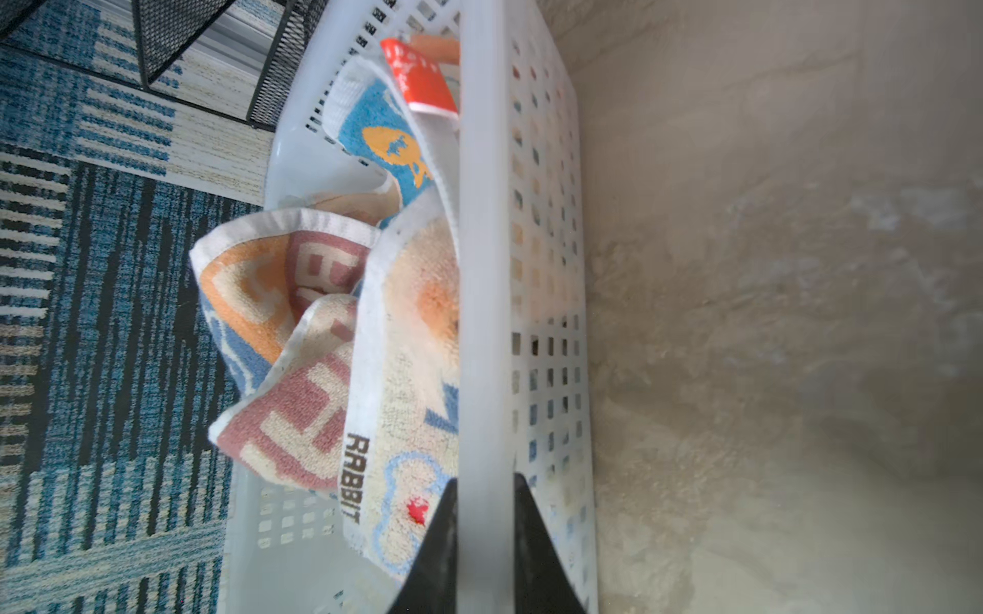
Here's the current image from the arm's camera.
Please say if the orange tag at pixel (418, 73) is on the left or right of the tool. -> left
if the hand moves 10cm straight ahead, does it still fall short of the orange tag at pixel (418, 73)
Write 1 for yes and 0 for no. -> 0
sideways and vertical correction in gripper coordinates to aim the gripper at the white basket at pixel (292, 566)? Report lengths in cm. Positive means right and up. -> [-13.6, -17.9]
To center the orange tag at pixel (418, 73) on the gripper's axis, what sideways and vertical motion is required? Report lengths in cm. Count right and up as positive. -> [-2.0, 9.9]
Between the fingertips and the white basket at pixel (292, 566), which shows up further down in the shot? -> the white basket at pixel (292, 566)
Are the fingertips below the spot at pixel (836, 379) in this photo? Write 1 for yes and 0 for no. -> 1
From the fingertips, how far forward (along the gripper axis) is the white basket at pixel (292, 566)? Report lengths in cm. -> 8.0
